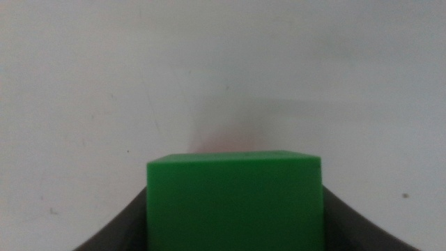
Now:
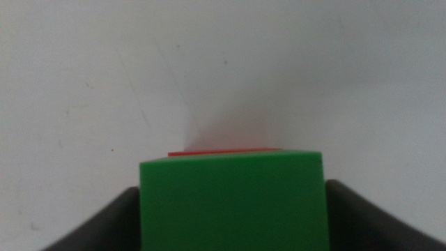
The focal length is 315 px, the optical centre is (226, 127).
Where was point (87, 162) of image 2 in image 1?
[105, 160]
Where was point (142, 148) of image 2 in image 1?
[153, 151]
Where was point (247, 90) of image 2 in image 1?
[243, 111]
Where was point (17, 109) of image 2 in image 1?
[49, 110]
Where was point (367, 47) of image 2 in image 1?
[339, 85]
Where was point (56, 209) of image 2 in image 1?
[74, 197]
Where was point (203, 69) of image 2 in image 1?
[208, 91]
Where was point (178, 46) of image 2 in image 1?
[190, 71]
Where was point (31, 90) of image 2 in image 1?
[63, 96]
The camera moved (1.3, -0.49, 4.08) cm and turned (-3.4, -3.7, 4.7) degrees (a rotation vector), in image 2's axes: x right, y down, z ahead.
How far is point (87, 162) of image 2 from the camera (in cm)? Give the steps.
Same point in image 1: (105, 160)
Lens distortion: small
Without the rotation = (105, 160) rotated by (3.4, 3.7, -4.7) degrees = (131, 149)
Shift in x = 131 − 87 = 44 px
Pixels from centre = 131 − 226 = -95 px
Depth = (focal length × move right − pixels from centre × move ahead) ÷ shift = (315 × 1.3 − (-95) × 4.08) ÷ 44 = (409.5 − (-387.6)) ÷ 44 = 797.1 ÷ 44 = 18.1 cm
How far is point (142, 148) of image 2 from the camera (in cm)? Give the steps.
Same point in image 1: (153, 151)
Lens distortion: small
Without the rotation = (153, 151) rotated by (3.4, 3.7, -4.7) degrees = (176, 137)
Shift in x = 176 − 142 = 34 px
Pixels from centre = 176 − 226 = -50 px
Depth = (focal length × move right − pixels from centre × move ahead) ÷ shift = (315 × 1.3 − (-50) × 4.08) ÷ 34 = (409.5 − (-204)) ÷ 34 = 613.5 ÷ 34 = 18.0 cm
